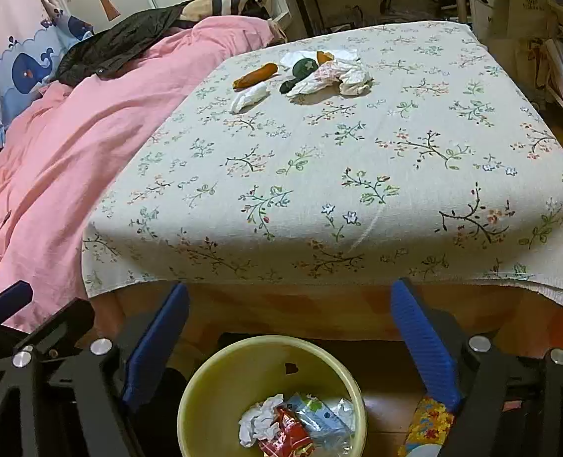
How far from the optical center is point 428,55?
13.28 inches

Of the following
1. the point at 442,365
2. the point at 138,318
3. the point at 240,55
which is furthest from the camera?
the point at 240,55

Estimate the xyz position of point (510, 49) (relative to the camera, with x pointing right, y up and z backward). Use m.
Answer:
(0.782, 0.594, -0.686)

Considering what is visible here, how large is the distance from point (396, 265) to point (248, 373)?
283mm

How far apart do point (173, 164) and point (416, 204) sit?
0.879 ft

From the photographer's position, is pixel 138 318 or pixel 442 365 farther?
pixel 138 318

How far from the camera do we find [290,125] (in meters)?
0.312

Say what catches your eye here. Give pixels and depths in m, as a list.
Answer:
- bin (210, 373): 0.343 m

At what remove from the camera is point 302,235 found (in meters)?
0.215

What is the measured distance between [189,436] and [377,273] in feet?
0.946

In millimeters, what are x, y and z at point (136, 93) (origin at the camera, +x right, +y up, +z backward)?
(-275, 247, -486)

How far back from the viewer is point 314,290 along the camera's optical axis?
0.283 meters

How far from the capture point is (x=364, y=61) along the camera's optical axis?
0.379 m

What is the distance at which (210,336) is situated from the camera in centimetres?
48.7

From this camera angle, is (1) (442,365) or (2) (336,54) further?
(2) (336,54)

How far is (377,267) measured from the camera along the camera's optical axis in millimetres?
218

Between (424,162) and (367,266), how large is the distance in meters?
0.089

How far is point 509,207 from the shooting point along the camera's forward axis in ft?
0.521
